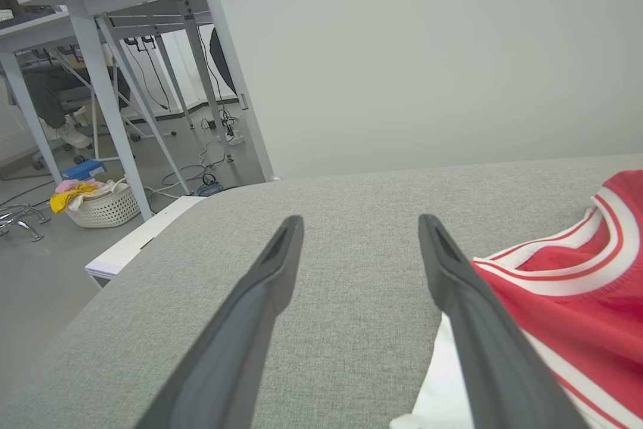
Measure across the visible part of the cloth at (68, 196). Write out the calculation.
Actual size ≈ 16.3 cm
Edges: (51, 208), (88, 184)
Apparent size = √((88 − 51)² + (208 − 184)²) = 44 px
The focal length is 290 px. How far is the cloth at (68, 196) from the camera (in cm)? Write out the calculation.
Distance from the camera = focal length × actual size / apparent size = 290 × 16.3 / 44 = 107.4 cm
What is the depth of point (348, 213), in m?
0.34
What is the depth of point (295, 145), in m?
0.70
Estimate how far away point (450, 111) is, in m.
0.61
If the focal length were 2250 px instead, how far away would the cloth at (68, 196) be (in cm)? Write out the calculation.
Distance from the camera = focal length × actual size / apparent size = 2250 × 16.3 / 44 = 833.5 cm
